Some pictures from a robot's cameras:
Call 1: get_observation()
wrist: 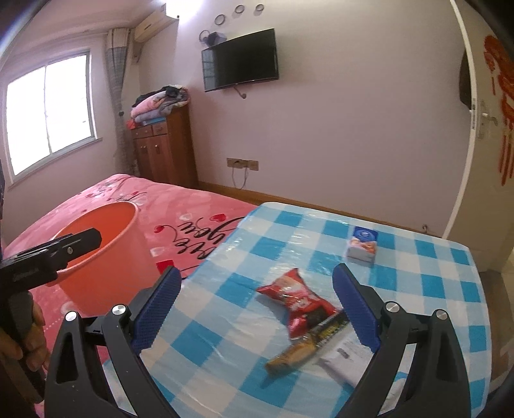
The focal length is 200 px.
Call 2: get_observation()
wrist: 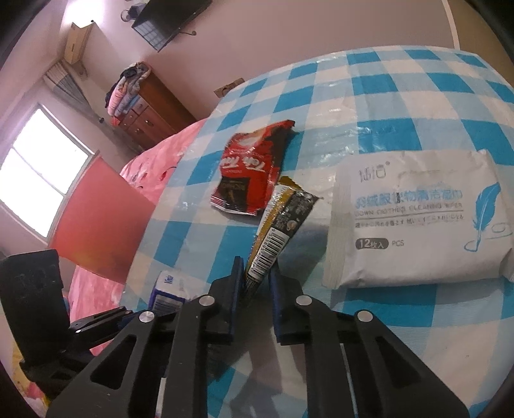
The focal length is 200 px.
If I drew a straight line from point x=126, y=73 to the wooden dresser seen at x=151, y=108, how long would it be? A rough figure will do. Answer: 479 millimeters.
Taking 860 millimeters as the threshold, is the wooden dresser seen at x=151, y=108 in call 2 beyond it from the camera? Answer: Yep.
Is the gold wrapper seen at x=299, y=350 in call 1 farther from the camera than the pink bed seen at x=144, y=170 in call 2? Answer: Nope.
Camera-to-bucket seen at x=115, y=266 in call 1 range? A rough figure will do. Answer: 203 millimeters.
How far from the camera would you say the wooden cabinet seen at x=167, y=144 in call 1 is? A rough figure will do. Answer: 1731 millimeters.
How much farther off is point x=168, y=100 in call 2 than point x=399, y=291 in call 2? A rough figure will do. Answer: 1535 millimeters.
